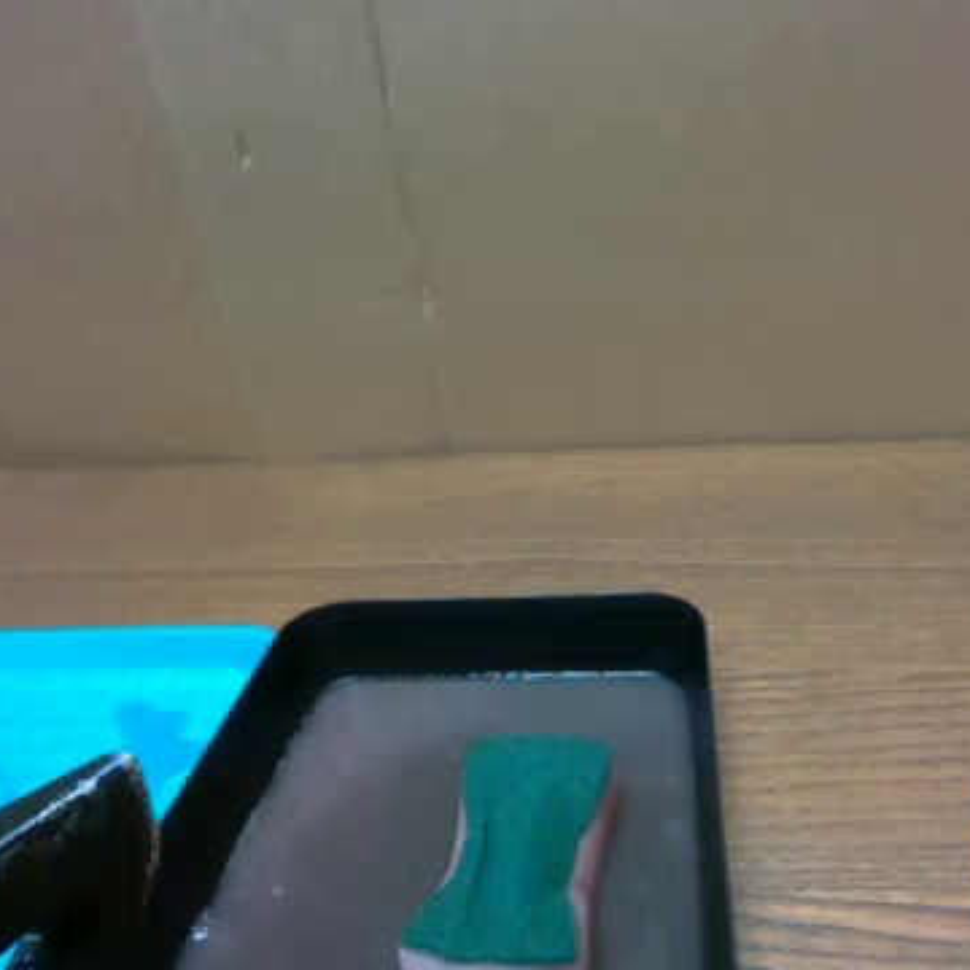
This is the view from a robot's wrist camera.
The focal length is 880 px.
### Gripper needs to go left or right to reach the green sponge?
left

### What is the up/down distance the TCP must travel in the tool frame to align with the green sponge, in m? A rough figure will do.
down 0.16

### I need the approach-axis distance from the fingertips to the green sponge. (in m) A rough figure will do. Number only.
0.11

